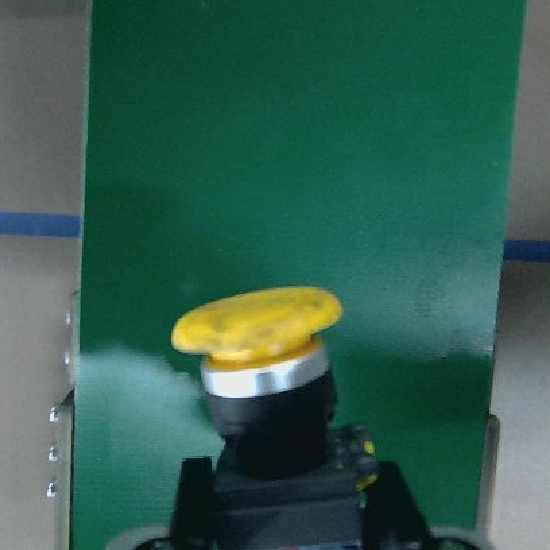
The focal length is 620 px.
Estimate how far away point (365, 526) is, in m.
0.14
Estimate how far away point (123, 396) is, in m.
0.22
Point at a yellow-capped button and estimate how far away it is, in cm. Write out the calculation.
Location: (246, 329)
Edge pixels: (172, 343), (342, 311)
Apparent span = sqrt((342 - 172)**2 + (343 - 311)**2) = 173 px
True span ~ 4.3 cm
Distance = focal length * true span / apparent span = 620 * 4.3 / 173 = 15.4 cm
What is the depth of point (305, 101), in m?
0.21
